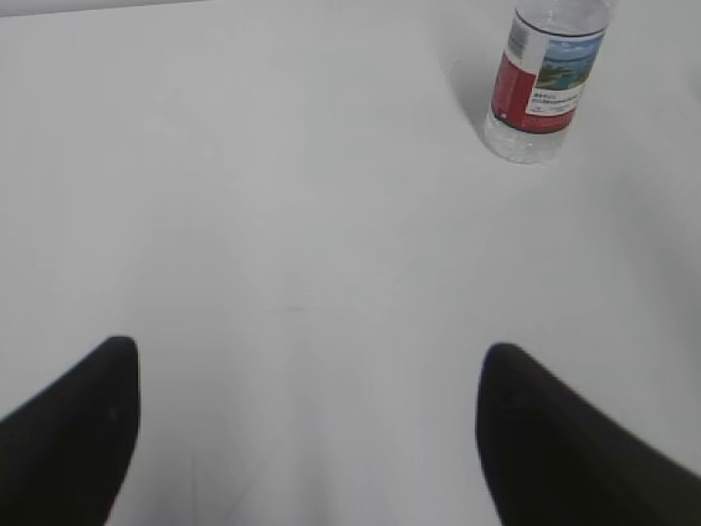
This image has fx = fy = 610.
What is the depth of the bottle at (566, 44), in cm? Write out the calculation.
Actual size: about 6.1 cm
Opposite edges: (511, 25), (597, 56)
Size in pixels = sqrt((597 - 511)^2 + (56 - 25)^2) = 91 px
Distance = focal length * actual size / size in pixels = 610 * 6.1 / 91 = 40.9 cm
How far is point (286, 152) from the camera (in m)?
0.516
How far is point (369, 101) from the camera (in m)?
0.558
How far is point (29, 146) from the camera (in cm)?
53.4
